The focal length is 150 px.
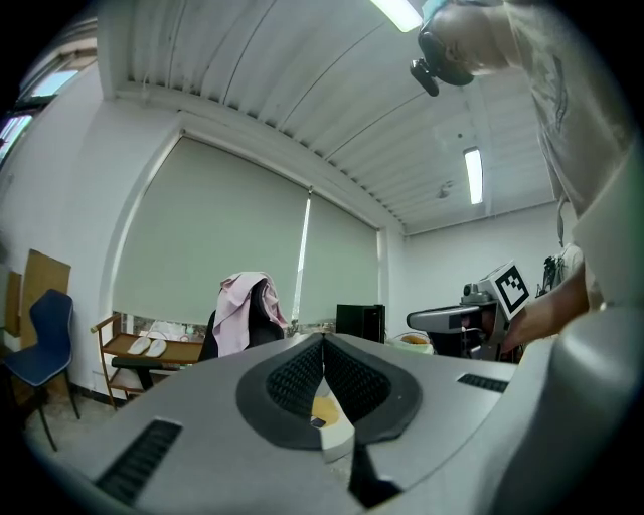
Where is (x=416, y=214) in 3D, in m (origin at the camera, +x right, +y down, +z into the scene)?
(2.095, -0.982, 3.028)

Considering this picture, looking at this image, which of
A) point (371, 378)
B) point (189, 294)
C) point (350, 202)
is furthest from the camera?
point (350, 202)

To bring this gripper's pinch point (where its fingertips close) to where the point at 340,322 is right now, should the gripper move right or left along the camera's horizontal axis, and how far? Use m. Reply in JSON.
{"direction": "right", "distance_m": 0.201}

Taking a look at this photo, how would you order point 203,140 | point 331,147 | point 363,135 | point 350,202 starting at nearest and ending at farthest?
point 203,140, point 363,135, point 331,147, point 350,202

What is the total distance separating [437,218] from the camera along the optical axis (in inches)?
118.55

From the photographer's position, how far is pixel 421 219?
3.198 meters

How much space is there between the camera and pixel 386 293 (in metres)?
2.741

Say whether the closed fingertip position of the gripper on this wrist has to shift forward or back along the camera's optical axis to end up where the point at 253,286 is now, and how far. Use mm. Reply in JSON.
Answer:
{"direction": "forward", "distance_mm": 485}

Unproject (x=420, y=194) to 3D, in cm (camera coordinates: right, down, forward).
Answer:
(179.9, -118.1, 240.5)

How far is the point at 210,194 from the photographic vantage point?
124.7cm

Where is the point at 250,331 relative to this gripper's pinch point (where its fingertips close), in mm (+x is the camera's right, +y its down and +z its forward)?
(-305, 246, 442)

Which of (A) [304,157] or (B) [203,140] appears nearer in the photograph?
(B) [203,140]

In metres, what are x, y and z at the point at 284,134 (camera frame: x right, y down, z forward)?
(-0.478, -1.551, 1.553)

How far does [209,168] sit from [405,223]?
12.926 ft

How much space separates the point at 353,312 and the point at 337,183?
5.882ft

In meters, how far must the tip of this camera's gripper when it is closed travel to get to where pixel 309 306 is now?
1.791

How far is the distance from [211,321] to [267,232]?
3.689 ft

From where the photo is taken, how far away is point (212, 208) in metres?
1.254

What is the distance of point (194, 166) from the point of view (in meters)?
1.138

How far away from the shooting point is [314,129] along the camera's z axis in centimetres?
148.9

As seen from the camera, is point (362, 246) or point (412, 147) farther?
point (362, 246)

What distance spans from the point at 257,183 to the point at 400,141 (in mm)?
1851

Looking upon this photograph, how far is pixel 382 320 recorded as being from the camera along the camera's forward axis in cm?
165.3

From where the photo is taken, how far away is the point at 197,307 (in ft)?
3.504

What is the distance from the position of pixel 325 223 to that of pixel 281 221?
0.704 m

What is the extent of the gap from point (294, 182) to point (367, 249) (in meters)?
1.754

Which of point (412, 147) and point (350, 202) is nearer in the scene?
point (412, 147)
